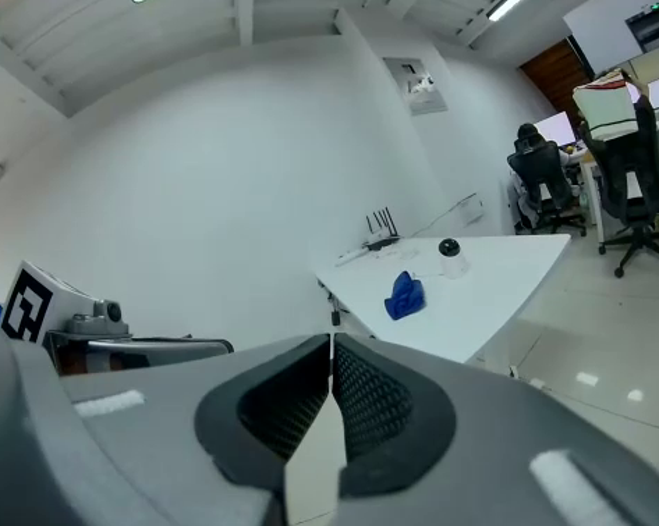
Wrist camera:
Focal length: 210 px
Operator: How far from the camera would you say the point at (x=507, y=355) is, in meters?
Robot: ~0.521 meters.
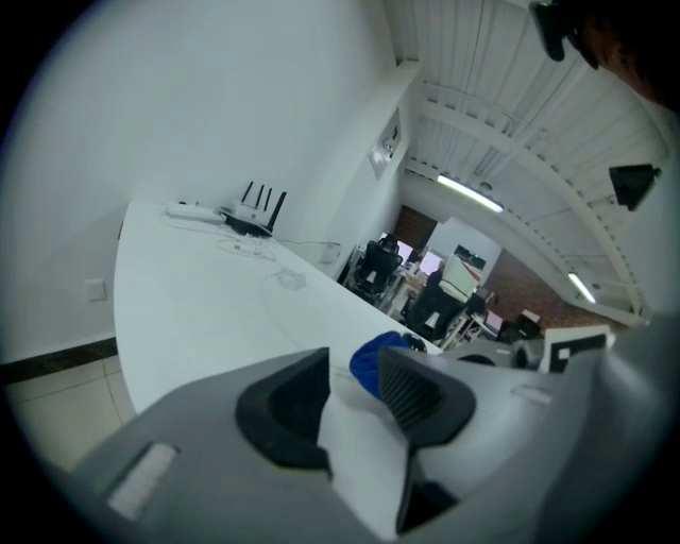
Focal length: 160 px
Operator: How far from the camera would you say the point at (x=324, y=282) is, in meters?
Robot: ~0.566 meters.
